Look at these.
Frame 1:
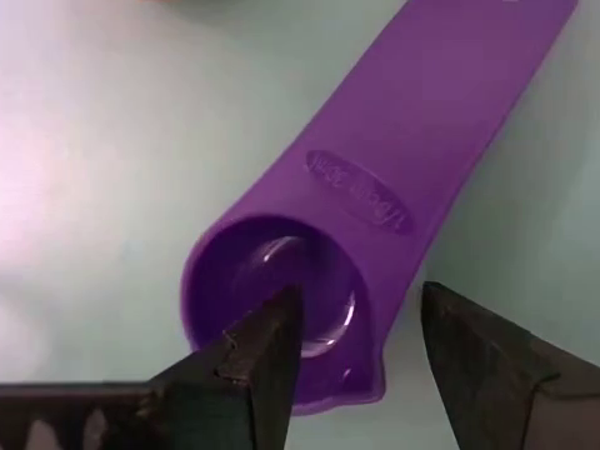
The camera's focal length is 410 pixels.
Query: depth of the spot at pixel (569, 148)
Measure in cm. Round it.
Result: Close to 9 centimetres.
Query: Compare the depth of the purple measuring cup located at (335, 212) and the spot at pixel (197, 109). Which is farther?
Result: The spot at pixel (197, 109), I'd say.
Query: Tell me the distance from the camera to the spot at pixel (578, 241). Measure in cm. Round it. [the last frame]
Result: Close to 10 centimetres.
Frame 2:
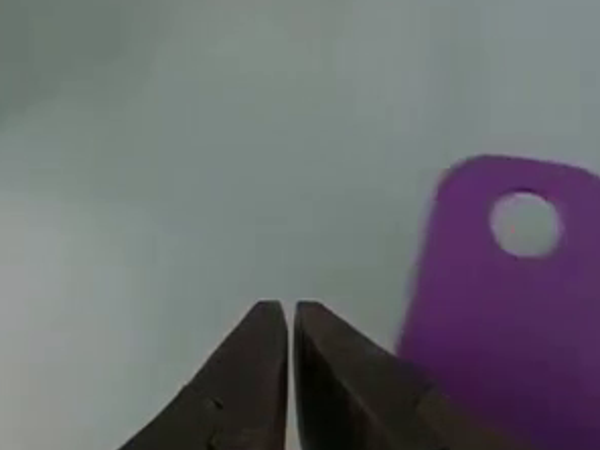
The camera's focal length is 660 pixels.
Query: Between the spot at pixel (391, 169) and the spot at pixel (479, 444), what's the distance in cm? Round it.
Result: It comes to 11 centimetres.
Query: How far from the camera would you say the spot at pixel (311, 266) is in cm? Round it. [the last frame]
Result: Estimated at 17 centimetres.
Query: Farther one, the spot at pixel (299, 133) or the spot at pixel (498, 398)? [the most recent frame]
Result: That would be the spot at pixel (299, 133).
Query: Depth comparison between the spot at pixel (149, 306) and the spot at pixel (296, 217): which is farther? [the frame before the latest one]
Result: The spot at pixel (149, 306) lies farther out.
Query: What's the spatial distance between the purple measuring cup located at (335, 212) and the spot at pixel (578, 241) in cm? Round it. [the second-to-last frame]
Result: roughly 6 centimetres
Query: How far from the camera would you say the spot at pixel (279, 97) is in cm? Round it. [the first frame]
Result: The camera is 12 centimetres from the spot at pixel (279, 97).
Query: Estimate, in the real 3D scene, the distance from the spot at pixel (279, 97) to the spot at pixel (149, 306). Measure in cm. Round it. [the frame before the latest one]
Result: Just about 9 centimetres.
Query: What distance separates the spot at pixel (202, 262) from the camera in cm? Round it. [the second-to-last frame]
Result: Close to 11 centimetres.
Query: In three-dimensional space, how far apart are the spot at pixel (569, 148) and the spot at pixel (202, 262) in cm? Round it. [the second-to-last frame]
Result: My estimate is 10 centimetres.
